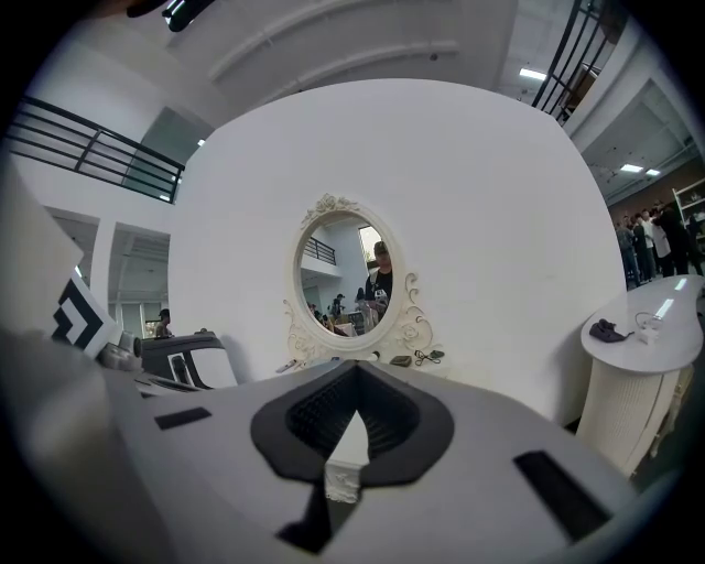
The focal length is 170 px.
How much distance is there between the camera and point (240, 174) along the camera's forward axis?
949 millimetres

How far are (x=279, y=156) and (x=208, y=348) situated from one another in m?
1.152

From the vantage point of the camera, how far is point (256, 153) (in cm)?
91.8

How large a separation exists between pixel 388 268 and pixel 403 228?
0.170 meters

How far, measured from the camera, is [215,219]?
100.9 centimetres

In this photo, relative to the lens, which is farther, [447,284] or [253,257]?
[253,257]

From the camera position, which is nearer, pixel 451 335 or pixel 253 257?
pixel 451 335

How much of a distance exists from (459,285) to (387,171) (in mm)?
574

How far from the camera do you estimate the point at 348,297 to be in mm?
712

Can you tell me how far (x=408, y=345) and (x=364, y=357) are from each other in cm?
18.5

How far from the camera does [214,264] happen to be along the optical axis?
975 mm

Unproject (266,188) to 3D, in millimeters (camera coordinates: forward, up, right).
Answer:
(849, 550, -532)

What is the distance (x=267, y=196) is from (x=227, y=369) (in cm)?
99.2

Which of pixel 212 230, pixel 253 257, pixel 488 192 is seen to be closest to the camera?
pixel 488 192

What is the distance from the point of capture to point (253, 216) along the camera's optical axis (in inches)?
33.93

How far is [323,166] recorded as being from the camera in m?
0.744

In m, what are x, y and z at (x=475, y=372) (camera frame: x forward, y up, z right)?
(0.518, -0.357, 0.467)

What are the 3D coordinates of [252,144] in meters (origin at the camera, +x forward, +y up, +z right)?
(0.949, 1.054, -0.792)

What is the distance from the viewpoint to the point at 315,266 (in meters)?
0.765

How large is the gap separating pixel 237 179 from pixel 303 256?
89.7 centimetres

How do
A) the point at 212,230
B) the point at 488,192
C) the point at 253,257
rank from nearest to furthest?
1. the point at 488,192
2. the point at 253,257
3. the point at 212,230

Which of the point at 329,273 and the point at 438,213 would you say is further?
the point at 329,273

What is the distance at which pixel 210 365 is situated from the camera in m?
0.609
